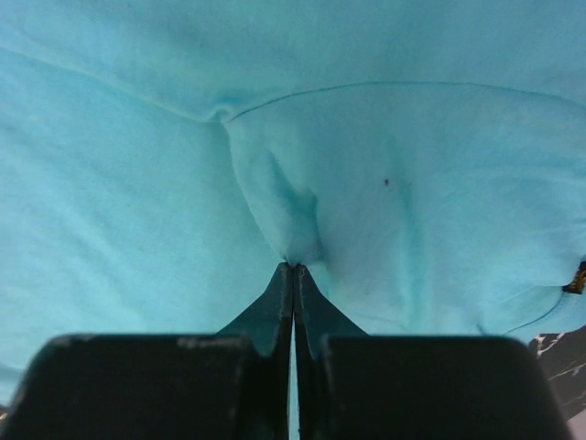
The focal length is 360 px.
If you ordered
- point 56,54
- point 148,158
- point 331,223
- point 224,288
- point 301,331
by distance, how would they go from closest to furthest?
point 301,331 < point 56,54 < point 148,158 < point 331,223 < point 224,288

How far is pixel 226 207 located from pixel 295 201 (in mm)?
29

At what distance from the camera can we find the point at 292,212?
14.7 centimetres

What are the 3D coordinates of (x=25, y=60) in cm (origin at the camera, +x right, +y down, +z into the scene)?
(-8.4, -5.0, 10.9)

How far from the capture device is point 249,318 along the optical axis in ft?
0.289

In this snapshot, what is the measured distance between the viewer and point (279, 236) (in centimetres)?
15.3

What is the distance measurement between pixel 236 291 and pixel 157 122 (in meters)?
0.088

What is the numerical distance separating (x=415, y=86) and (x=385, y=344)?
112mm

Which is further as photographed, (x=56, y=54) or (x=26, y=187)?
(x=26, y=187)

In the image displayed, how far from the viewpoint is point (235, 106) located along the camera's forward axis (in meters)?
0.121

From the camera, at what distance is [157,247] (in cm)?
15.5

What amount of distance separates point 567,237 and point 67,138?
0.710ft

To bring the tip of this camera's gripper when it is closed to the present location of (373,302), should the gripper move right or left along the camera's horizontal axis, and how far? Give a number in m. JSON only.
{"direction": "right", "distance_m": 0.041}

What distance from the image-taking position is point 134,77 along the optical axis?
0.113 metres

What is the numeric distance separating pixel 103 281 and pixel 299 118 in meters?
0.116

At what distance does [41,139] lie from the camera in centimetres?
12.4

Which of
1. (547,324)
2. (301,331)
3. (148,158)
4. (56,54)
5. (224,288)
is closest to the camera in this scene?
(301,331)

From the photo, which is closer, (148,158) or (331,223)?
(148,158)

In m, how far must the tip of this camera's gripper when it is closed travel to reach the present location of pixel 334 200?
0.034

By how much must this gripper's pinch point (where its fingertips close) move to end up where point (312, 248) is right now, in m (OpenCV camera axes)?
(0.009, -0.008, 0.010)

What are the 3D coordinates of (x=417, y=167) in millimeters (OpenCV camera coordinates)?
(48, -22, 141)

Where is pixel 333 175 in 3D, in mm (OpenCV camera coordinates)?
(14, -19, 140)

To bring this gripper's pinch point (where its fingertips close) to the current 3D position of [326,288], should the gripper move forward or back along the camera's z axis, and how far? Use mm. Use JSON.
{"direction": "forward", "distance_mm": 27}

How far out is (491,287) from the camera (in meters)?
0.186

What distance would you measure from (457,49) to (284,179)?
0.074m

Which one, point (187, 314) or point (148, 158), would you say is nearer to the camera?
point (148, 158)

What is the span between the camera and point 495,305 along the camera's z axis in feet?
0.642
